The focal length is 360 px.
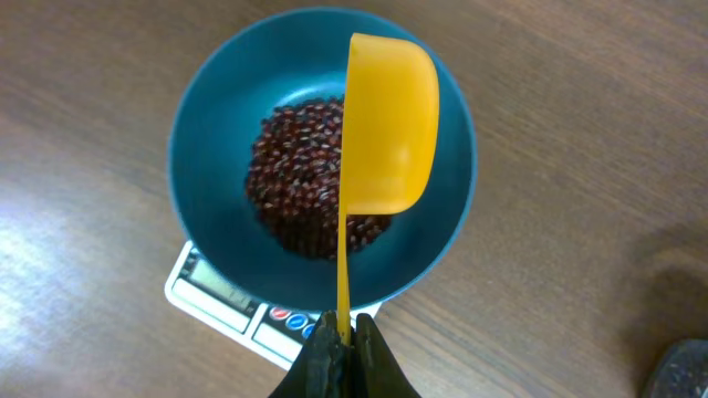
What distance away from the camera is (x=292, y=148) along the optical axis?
256mm

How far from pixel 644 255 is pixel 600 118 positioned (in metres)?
0.117

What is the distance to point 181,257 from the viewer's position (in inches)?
11.05

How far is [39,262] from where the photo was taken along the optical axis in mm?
302

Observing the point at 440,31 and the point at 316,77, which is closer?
the point at 316,77

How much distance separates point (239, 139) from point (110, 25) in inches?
7.31

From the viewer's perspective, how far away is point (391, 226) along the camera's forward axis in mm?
255

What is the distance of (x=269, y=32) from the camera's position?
0.207 m

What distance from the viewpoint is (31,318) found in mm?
299

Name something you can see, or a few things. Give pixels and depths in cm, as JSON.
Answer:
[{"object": "yellow scoop", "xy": [386, 122], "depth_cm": 11.3}, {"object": "teal bowl", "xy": [216, 122], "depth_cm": 22.6}]

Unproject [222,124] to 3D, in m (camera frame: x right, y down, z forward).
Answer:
(-0.083, -0.048, 0.233)

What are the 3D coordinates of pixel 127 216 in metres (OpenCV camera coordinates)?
(-0.189, 0.015, 0.302)

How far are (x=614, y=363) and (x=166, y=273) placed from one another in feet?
1.215

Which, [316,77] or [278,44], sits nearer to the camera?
[278,44]

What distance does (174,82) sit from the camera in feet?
1.011

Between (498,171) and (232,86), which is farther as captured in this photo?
(498,171)

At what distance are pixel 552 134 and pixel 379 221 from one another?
0.168 m

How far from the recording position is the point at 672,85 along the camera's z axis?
297mm
